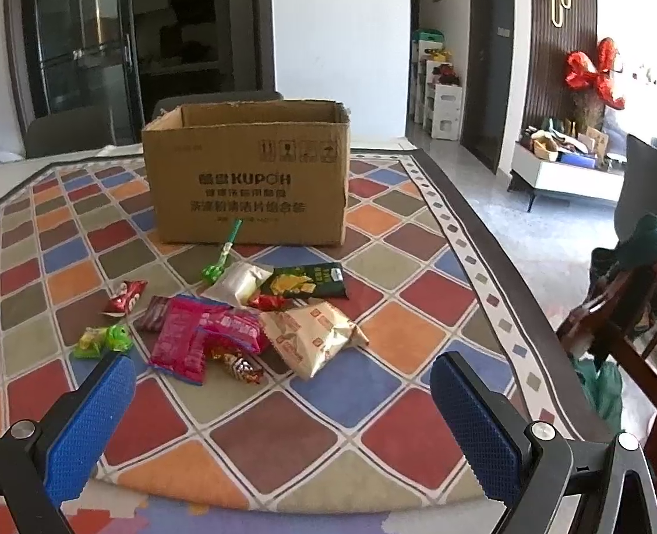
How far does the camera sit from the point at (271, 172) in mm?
371
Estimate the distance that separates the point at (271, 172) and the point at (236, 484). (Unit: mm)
298
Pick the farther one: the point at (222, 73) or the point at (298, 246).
point at (222, 73)
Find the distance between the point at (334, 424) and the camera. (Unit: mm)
239
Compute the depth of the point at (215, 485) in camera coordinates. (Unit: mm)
191
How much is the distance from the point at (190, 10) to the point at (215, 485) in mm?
3201
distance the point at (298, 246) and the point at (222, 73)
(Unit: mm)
1594
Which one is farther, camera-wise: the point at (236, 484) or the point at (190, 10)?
point at (190, 10)
